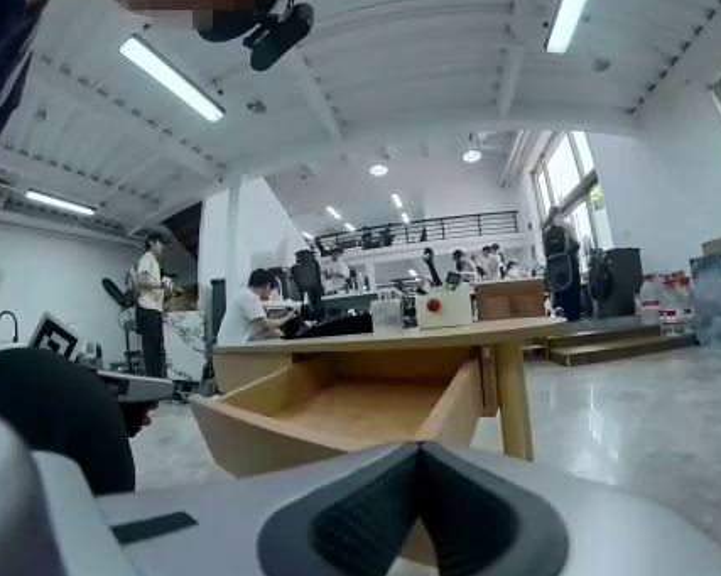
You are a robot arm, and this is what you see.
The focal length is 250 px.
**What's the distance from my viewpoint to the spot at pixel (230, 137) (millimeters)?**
3043 mm.

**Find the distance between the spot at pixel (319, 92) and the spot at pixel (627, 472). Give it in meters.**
3.484 m.

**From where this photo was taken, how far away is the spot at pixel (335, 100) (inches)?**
103.0 in.

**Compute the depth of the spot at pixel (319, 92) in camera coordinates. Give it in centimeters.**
240.2 cm.

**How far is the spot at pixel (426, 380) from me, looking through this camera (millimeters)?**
450 mm.

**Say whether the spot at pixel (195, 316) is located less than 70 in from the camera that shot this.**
No.

